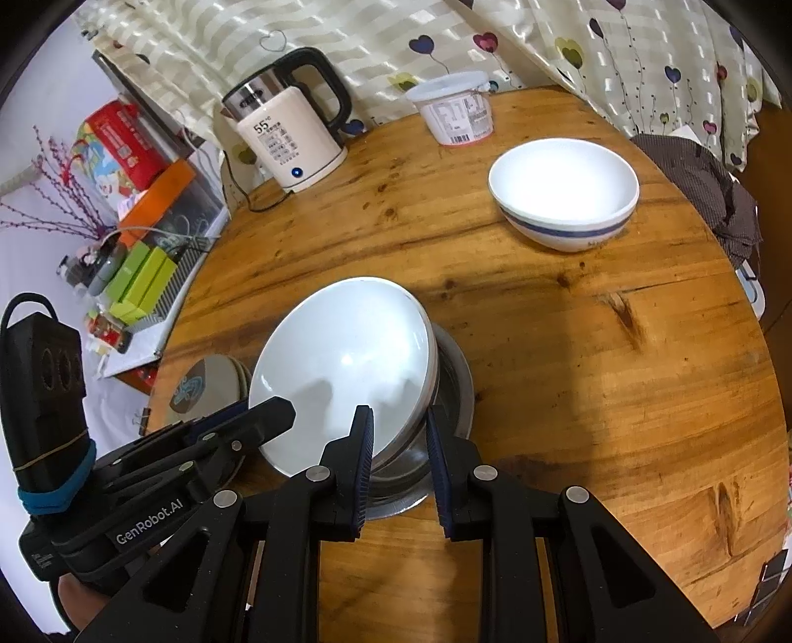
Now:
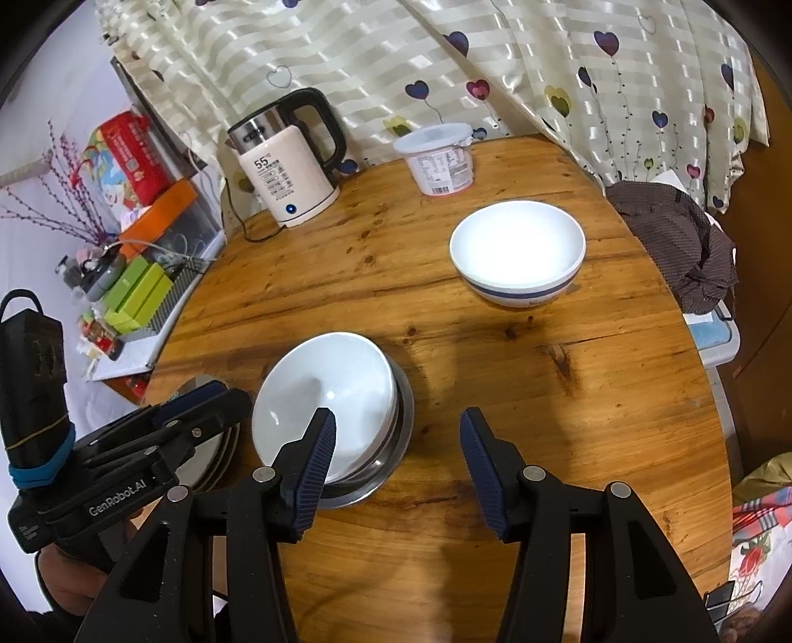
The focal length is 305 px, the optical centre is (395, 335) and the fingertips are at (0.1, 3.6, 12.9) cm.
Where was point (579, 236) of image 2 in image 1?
[630, 174]
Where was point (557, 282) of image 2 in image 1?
[613, 220]
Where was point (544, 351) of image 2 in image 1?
[602, 300]
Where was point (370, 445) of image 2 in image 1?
[408, 421]
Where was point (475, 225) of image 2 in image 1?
[512, 163]
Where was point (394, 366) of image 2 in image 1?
[434, 324]
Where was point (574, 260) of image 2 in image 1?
[629, 198]
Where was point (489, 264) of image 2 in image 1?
[536, 200]
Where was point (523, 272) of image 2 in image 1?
[574, 209]
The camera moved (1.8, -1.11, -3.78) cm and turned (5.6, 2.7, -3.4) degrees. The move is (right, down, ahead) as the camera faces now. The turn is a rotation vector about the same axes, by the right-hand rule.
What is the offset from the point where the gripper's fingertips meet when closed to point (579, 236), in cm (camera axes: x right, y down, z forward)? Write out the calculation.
Same point in image 1: (630, 174)
Lens distortion: too large to triangulate
Depth ~ 19.9 cm
Right of the camera ~ 14.5 cm
Down from the camera ~ -7.8 cm
Offset = (right, down, depth) - fingertips = (14.5, -7.8, 19.9) - (0.1, 3.6, 12.9) = (14.4, -11.4, 7.0) cm
If I closed now, would that point be between the fingertips? no
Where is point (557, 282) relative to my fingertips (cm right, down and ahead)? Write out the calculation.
Same point in image 1: (613, 220)
Lens distortion: too large to triangulate
Depth ~ 18.6 cm
Right of the camera ~ 11.1 cm
Down from the camera ~ -3.7 cm
Offset = (right, down, depth) - fingertips = (11.1, -3.7, 18.6) - (0.1, 3.6, 12.9) = (11.0, -7.3, 5.7) cm
If I closed now, would that point be between the fingertips? no
